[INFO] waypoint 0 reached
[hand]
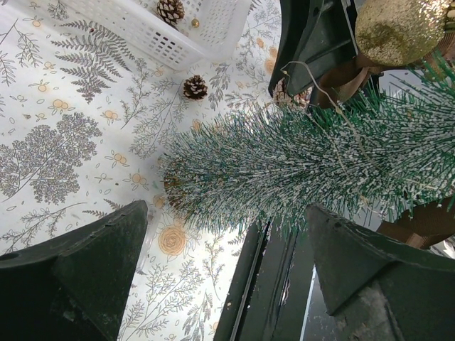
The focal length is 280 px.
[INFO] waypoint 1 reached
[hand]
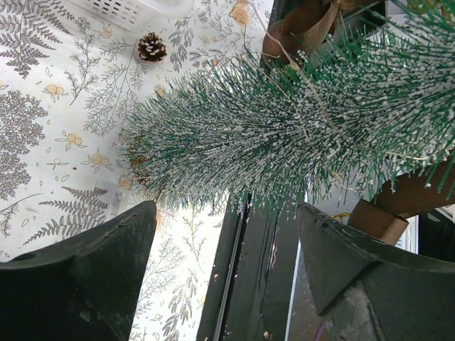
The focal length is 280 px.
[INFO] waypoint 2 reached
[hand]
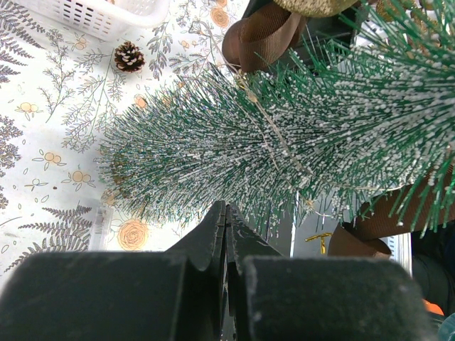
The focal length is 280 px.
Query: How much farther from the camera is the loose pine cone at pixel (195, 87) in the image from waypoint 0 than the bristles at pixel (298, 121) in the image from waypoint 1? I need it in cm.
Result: 28.6 cm
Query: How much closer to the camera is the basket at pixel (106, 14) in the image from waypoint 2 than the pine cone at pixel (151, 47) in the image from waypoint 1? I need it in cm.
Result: 8.9 cm
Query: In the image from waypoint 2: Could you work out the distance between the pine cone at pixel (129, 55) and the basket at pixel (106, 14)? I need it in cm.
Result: 8.2 cm
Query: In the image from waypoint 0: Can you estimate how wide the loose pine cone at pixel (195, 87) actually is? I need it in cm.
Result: 3.7 cm
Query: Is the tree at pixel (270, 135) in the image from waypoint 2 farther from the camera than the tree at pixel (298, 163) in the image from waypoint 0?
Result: No
